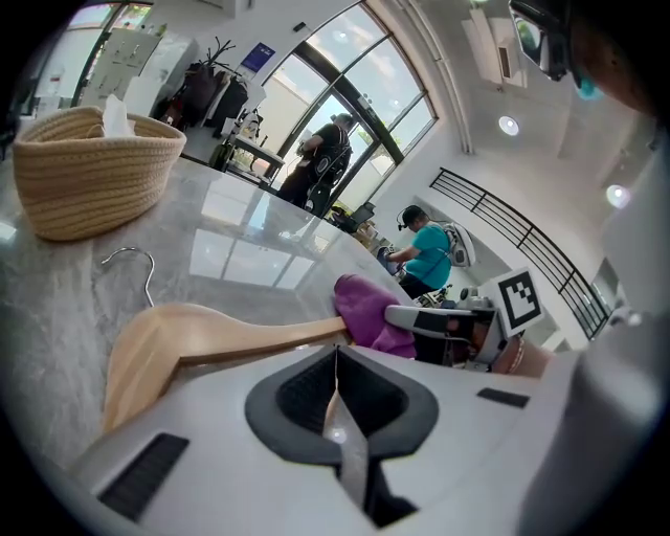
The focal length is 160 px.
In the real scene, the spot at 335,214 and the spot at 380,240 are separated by 1.52 meters, point to point.
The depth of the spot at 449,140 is 3.33 meters.
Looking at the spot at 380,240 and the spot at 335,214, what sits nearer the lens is the spot at 335,214.
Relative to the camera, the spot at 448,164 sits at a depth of 3.86 meters.
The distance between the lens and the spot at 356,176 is 3.54 meters.
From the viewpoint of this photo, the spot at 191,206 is 0.18 meters away.
